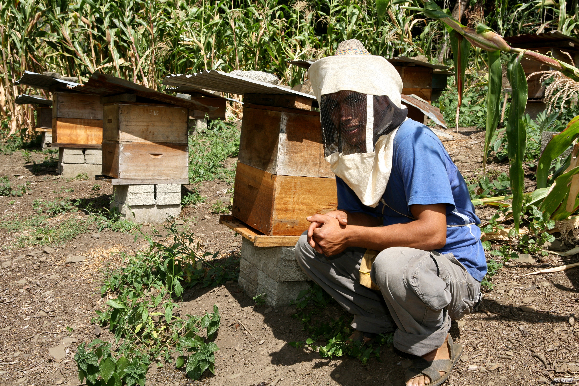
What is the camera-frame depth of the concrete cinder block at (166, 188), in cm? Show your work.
Edge pixels: (155, 188), (181, 188)
Real size across the view ≈ 28.5 cm
Apparent size = 181 - 155 = 26 px
Focal length ≈ 430 px
Depth = focal length · real size / apparent size = 430 · 28.5 / 26 = 471.3 cm
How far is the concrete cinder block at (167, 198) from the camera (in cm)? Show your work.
Edge pixels: (155, 198), (180, 198)
Real size across the view ≈ 28.6 cm
Apparent size = 180 - 155 = 25 px
Depth = focal length · real size / apparent size = 430 · 28.6 / 25 = 491.9 cm
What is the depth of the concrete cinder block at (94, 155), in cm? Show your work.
Edge pixels: (84, 156), (102, 156)
Real size across the view ≈ 27.8 cm
Apparent size = 102 - 84 = 18 px
Depth = focal length · real size / apparent size = 430 · 27.8 / 18 = 664.1 cm
